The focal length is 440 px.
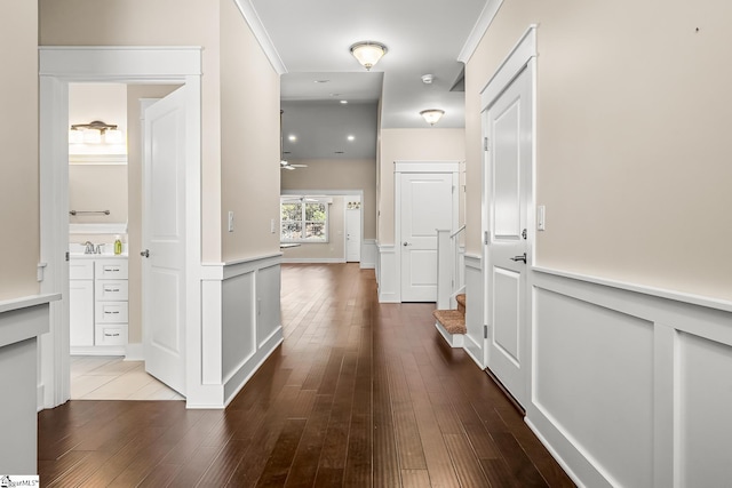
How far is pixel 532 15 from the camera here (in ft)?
7.81

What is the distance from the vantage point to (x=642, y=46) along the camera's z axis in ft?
4.58

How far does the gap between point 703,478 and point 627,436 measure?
0.33 metres

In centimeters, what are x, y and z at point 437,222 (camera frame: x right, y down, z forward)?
(107, -33, 667)

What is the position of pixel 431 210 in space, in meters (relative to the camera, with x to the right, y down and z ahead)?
(0.99, -0.50, 6.67)

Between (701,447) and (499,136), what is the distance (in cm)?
228

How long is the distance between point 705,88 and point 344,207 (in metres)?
14.2

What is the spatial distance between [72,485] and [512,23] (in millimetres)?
3248

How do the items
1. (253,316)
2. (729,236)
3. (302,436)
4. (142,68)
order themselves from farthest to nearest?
(253,316)
(142,68)
(302,436)
(729,236)

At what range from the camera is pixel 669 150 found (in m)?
1.26

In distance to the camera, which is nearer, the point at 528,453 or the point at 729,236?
the point at 729,236

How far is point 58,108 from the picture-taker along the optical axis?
2678mm

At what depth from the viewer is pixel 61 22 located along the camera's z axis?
2699 millimetres

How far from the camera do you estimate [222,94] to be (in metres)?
2.67

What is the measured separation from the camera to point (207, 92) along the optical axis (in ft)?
8.62

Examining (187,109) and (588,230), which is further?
(187,109)

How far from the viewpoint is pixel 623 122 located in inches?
59.1

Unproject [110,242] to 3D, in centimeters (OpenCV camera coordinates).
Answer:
(-245, -1, 425)

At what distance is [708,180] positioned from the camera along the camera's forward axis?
1119 mm

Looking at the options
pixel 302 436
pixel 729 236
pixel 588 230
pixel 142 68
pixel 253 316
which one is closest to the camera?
pixel 729 236

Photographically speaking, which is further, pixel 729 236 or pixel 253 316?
pixel 253 316

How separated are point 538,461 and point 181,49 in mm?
2897

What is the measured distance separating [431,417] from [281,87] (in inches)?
201
